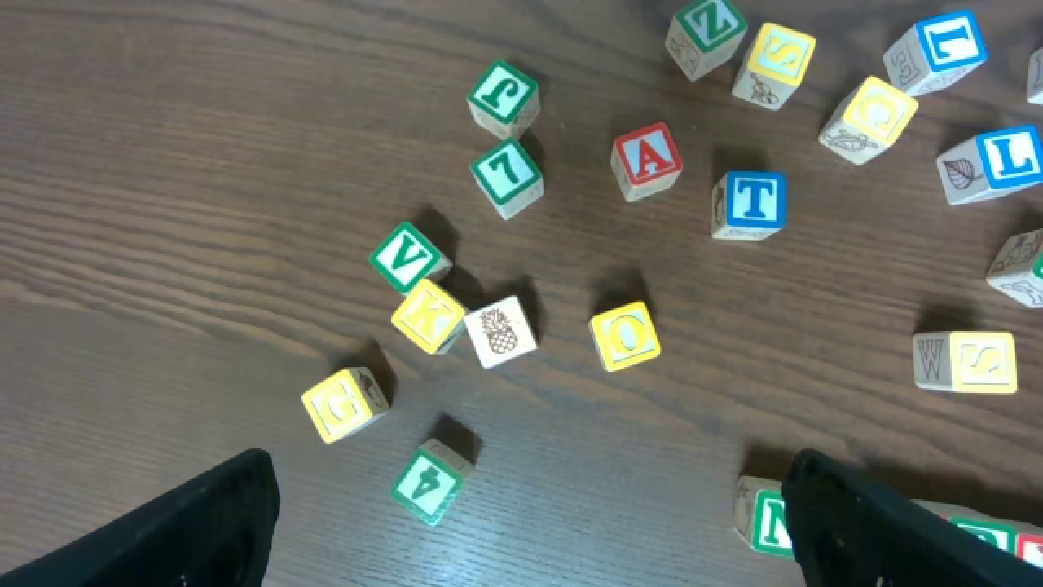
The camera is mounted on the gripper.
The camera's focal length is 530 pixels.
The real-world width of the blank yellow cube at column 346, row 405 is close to 1.5 inches.
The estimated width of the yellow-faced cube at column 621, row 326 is 1.2 inches.
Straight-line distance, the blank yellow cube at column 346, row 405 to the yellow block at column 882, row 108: 12.8 inches.
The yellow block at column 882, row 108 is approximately 1.2 inches in width.
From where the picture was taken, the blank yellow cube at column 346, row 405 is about 11.0 inches away.
